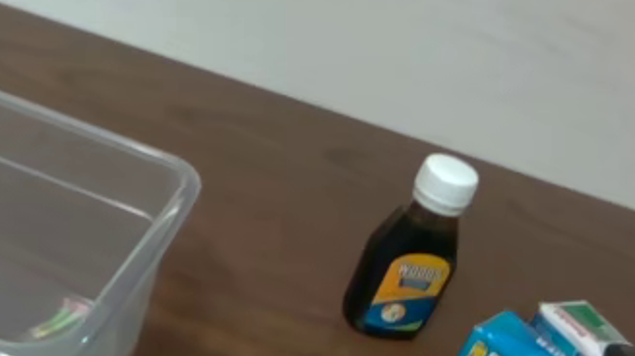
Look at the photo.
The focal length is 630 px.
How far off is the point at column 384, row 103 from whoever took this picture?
Close to 612 mm.
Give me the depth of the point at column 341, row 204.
It's 484 mm away.
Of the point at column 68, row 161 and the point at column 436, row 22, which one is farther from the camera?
It would be the point at column 436, row 22.
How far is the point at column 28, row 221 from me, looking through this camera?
Its depth is about 312 mm.
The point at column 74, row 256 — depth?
Roughly 316 mm.
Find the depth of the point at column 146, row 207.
The camera is 297 mm from the point at column 146, row 207.
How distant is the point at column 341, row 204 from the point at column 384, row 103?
Looks like 164 mm.
